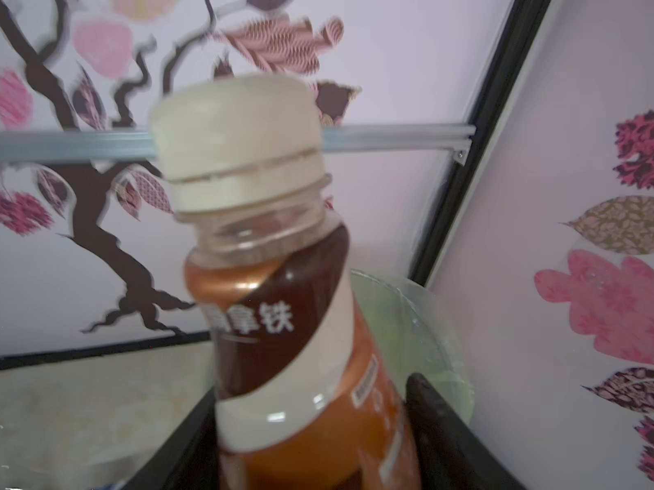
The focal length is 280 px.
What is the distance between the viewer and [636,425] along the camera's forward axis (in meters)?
0.31

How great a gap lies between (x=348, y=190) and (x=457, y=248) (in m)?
0.25

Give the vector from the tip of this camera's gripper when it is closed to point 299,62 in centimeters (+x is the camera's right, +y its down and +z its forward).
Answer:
(-3.3, -27.4, 25.9)

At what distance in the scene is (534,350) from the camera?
0.41 m

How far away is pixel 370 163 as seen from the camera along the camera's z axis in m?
0.48

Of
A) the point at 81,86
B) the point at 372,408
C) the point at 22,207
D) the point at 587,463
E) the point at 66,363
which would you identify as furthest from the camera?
the point at 66,363

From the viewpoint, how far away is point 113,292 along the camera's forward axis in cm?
53.4

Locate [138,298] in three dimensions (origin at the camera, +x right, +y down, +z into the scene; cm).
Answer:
(-38.6, 10.1, 55.6)

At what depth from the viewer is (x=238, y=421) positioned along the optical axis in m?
0.07

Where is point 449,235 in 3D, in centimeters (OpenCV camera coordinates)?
(25.0, -1.9, 56.8)

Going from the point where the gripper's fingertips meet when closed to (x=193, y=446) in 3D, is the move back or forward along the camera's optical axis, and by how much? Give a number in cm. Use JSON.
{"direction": "back", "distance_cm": 2.9}

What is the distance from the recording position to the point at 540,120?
371 mm

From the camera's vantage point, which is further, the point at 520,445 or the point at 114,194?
the point at 520,445

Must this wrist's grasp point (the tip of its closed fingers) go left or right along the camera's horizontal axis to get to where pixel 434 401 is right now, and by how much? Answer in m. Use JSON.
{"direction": "right", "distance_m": 0.034}

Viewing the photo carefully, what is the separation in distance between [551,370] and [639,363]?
0.356 ft

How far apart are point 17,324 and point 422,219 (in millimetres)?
835

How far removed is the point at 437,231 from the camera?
0.57 metres

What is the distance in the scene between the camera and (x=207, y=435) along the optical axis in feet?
0.24

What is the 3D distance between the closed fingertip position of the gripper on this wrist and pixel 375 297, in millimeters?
321

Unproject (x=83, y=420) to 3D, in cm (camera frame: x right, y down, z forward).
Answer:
(-43.4, 29.3, 49.2)

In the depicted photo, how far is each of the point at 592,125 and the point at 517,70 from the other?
5.10 inches

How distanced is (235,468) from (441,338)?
31.0 centimetres

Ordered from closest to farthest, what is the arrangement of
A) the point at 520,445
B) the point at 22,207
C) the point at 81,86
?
the point at 81,86 < the point at 22,207 < the point at 520,445

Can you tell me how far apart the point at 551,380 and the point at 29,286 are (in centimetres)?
85.4

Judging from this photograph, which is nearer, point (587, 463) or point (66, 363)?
point (587, 463)

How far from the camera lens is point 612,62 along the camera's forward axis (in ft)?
0.95

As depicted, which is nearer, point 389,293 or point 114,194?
point 389,293
